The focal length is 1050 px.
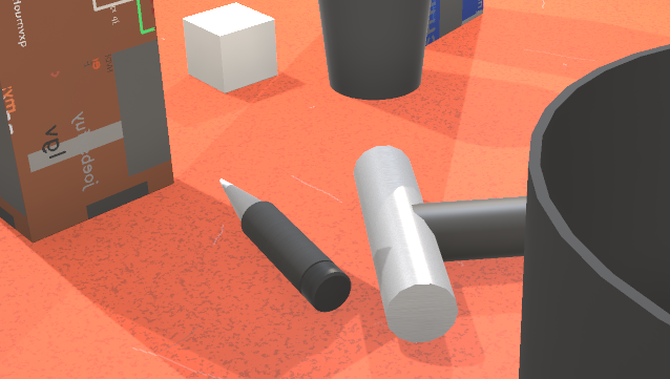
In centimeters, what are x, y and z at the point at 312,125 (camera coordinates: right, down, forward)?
(-1.2, -3.4, 55.6)

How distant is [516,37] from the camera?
2.154 feet

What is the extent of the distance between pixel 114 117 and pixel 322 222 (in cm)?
10.4

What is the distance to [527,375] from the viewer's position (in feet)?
0.934

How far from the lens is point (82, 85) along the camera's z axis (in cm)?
44.8

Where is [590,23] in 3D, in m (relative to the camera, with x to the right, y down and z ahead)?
(0.163, -0.106, 0.673)

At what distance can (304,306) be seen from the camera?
0.415 m

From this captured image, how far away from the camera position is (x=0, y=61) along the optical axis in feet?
1.371

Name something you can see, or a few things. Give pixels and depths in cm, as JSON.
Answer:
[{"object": "marker", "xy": [290, 250], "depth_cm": 42.0}, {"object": "block", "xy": [230, 46], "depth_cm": 58.3}]

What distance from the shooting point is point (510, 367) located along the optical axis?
14.93 inches

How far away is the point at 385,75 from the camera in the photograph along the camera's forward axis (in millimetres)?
572

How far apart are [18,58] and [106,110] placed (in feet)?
0.167

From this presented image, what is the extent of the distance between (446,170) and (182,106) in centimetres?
16.0

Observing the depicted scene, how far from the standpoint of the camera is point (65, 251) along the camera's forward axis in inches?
17.87
